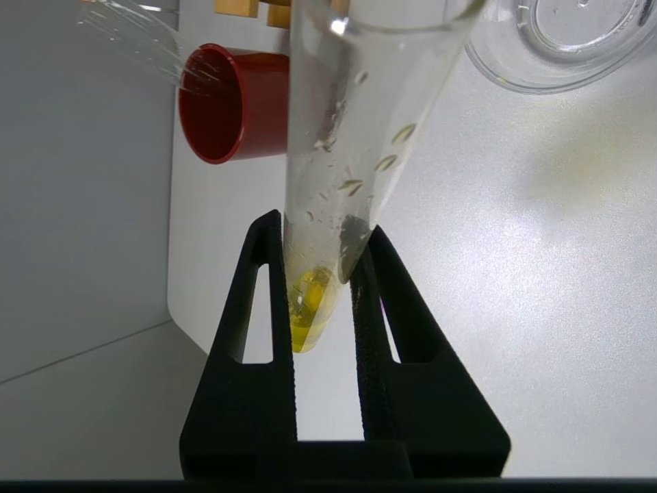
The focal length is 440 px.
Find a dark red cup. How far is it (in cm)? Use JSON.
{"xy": [223, 100], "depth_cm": 34.6}
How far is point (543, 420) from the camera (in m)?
0.279
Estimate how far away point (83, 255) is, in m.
0.515
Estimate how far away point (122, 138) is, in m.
0.484
